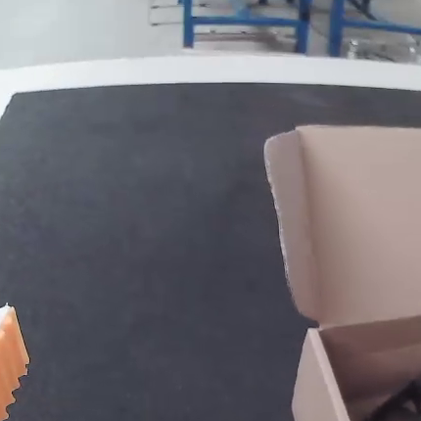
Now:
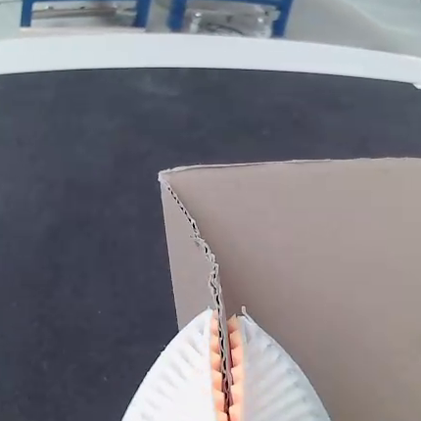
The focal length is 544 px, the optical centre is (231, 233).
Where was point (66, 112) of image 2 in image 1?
[239, 114]
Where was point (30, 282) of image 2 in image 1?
[212, 225]
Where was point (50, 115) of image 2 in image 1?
[226, 116]
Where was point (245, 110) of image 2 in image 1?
[381, 119]
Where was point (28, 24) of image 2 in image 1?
[191, 46]
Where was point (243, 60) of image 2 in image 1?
[382, 81]
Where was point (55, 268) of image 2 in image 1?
[231, 217]
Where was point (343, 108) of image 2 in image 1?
out of view
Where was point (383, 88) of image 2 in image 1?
out of view
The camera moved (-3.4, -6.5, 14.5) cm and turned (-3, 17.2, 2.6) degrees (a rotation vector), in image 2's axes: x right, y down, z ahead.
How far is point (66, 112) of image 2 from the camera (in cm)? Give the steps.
Match in image 1: (239, 114)
Lens distortion: too large to triangulate
Depth by eye ≈ 53.3 cm
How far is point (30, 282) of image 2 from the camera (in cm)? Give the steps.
Match in image 1: (212, 225)
Lens distortion: too large to triangulate
Depth by eye ≈ 35.3 cm
